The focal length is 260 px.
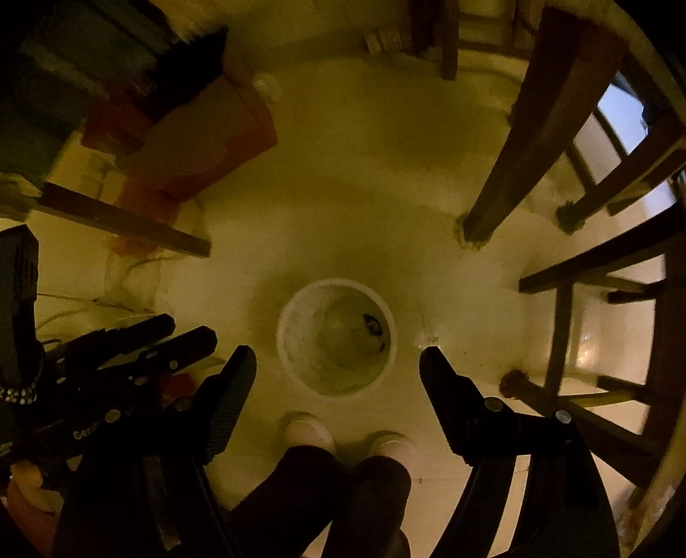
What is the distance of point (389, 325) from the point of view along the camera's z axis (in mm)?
360

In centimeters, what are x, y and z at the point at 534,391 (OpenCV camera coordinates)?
(33.7, 18.2, 32.5)

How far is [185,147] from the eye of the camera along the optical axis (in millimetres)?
525

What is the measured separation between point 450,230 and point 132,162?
0.78 m

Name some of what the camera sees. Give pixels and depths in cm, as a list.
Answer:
- reddish box (201, 142): 53.4 cm
- bin (296, 338): 44.3 cm

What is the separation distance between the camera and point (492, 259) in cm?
47.4

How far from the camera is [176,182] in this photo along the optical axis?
63.0 centimetres

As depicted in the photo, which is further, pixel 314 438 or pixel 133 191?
pixel 133 191

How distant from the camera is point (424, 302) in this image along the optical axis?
50.6 cm

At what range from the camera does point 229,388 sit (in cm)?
8.8

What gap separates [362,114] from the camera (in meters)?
0.60

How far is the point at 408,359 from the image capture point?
1.645 feet

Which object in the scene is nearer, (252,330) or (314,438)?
(314,438)

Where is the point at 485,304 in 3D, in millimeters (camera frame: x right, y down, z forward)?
(302, 42, 469)

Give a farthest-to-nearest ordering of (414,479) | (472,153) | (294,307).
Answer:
(472,153) → (414,479) → (294,307)

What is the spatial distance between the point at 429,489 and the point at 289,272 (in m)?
0.62

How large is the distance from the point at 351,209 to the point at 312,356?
0.33m

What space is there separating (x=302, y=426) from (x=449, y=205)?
0.58 m
